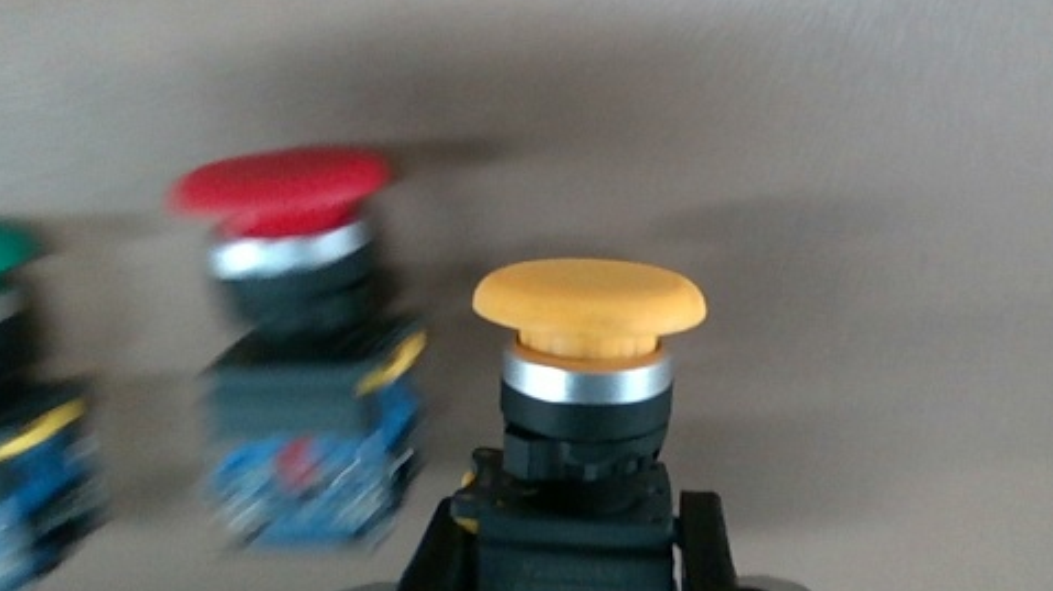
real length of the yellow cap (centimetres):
3.9
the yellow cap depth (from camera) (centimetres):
13.9
